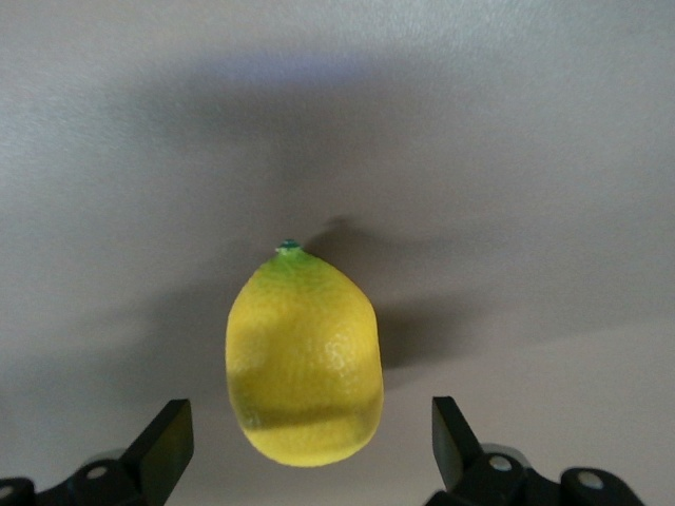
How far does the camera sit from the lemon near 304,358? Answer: About 5.3 inches.
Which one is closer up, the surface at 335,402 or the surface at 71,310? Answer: The surface at 335,402.
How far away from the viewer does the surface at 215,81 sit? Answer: About 6.0 inches.
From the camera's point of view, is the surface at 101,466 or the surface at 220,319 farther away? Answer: The surface at 220,319.
